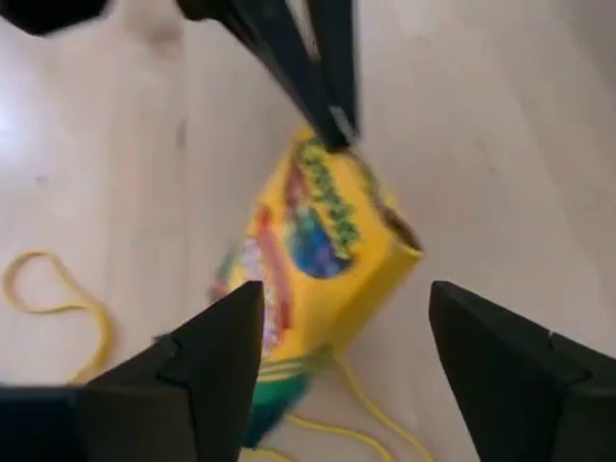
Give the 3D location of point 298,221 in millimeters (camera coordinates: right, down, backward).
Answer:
(-3, -3, -127)

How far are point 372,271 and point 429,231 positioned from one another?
110mm

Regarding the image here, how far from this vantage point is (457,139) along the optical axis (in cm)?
22.3

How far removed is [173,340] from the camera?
0.071 metres

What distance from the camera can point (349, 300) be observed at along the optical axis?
0.357 feet

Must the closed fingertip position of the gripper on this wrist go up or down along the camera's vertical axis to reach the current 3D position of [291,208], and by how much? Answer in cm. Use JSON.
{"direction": "up", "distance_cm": 2.5}

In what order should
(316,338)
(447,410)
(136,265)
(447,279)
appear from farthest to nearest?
(136,265), (447,279), (447,410), (316,338)

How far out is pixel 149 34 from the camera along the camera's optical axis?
11.47 inches

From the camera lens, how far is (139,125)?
0.258 metres

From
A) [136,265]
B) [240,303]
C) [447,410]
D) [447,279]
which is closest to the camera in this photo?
[240,303]

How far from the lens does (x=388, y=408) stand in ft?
0.574

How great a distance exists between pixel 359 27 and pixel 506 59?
0.300 ft

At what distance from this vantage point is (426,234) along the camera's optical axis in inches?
8.01

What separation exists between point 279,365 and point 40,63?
29.6 centimetres

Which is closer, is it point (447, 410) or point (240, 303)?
point (240, 303)

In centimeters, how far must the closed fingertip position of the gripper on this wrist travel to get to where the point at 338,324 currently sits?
0.9

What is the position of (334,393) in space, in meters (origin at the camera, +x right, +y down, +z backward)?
(0.011, 0.070, -0.181)

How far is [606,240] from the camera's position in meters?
0.190

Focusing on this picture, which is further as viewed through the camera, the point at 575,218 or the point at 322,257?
the point at 575,218

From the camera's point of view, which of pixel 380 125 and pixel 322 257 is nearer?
pixel 322 257

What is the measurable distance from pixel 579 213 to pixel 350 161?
14.2 centimetres

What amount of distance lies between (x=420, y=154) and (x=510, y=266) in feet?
0.240

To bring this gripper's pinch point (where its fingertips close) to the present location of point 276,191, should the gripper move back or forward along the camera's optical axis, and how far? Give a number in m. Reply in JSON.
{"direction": "forward", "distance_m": 0.033}

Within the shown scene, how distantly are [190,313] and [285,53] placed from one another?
0.138 meters

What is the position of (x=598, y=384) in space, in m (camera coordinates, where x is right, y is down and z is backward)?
(0.042, 0.022, -0.059)

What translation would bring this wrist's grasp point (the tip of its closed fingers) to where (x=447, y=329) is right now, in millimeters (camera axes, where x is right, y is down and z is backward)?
(21, 5, 13)

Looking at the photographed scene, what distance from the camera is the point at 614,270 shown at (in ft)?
0.604
